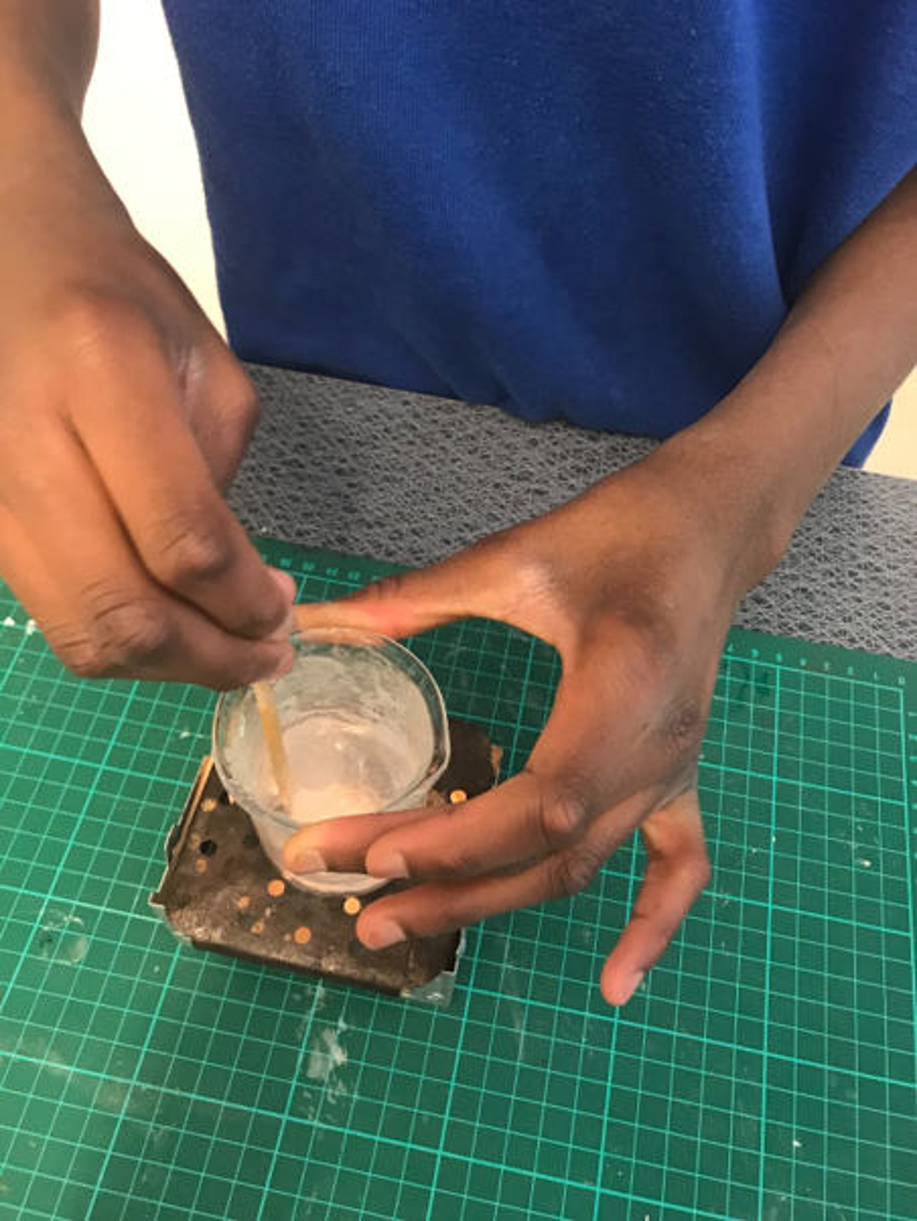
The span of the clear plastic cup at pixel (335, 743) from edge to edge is 7.2 cm.
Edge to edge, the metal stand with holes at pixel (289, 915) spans 9.1 cm.
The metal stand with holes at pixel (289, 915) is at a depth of 35.9 cm.
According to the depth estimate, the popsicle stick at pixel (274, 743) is 34.1 cm from the camera.
